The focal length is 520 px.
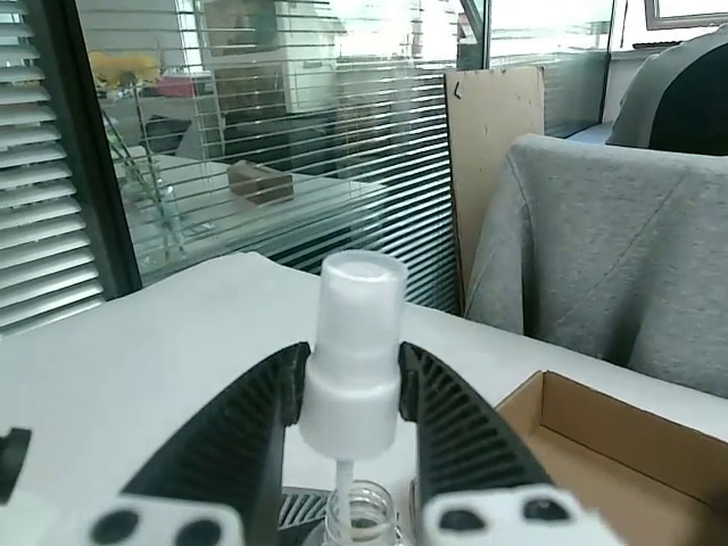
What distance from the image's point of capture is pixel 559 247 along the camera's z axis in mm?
528

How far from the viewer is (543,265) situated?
552mm

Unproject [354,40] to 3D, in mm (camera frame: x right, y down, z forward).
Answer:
(-7, -447, 1032)

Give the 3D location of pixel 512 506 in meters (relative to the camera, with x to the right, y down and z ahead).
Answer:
(0.023, 0.036, 0.078)

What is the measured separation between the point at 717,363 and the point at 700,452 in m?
0.147

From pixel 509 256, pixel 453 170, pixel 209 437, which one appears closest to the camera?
pixel 209 437

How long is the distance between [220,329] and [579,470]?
0.402 meters

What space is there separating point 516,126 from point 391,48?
0.586 m

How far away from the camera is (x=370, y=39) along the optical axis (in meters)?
1.067

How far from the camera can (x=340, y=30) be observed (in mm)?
995

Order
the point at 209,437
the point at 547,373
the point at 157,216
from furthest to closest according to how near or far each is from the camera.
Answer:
1. the point at 157,216
2. the point at 547,373
3. the point at 209,437

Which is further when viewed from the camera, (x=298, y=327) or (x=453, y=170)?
(x=453, y=170)

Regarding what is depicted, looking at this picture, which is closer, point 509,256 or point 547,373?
point 547,373

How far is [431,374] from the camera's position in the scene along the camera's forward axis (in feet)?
0.396

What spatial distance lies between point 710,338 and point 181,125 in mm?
715

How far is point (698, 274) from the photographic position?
0.434 metres

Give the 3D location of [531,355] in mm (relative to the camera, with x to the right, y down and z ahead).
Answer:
(172, 90, 511)

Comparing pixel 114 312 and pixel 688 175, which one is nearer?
pixel 688 175

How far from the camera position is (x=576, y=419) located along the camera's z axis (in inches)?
15.50

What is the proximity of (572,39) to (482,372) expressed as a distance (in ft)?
6.068

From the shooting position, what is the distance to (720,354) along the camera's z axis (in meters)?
0.445

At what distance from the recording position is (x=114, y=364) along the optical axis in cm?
55.1

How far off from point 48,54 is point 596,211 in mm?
632
